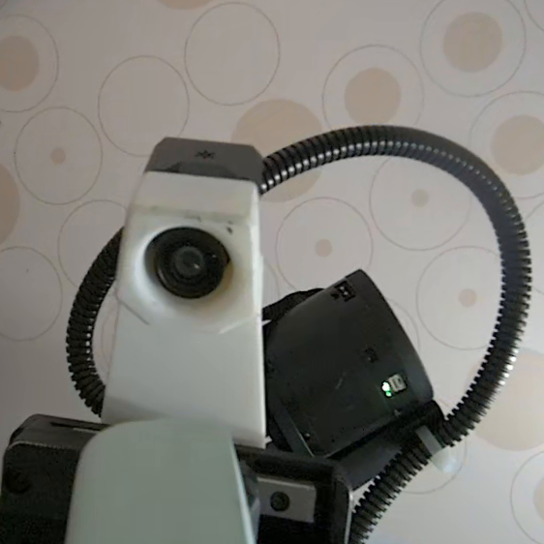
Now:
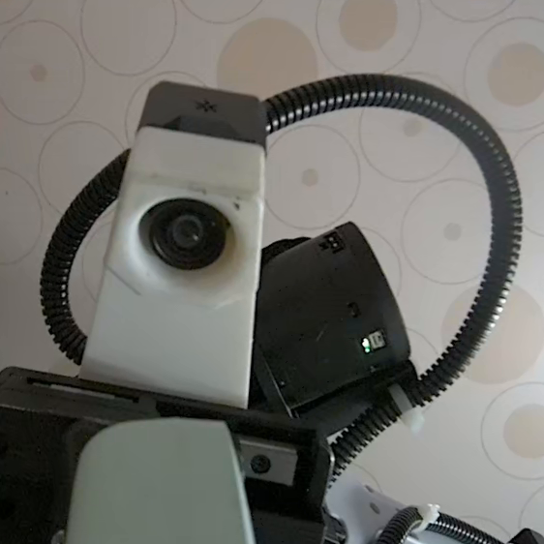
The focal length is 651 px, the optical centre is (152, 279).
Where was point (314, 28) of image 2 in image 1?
[320, 107]
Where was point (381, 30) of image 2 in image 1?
[385, 107]
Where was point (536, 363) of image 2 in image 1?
out of view
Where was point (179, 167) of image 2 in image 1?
moved
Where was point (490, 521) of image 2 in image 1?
out of view
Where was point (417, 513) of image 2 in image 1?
out of view
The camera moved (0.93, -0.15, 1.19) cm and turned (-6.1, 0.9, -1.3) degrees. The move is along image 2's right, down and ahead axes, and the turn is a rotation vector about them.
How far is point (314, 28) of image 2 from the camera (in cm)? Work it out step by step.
In image 1: (320, 107)
Lens distortion: small, but non-square pixels can throw off triangulation
Depth by eye: about 67.3 cm
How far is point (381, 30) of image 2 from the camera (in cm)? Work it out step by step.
In image 1: (385, 107)
Lens distortion: small, but non-square pixels can throw off triangulation
Depth by eye: about 66.3 cm
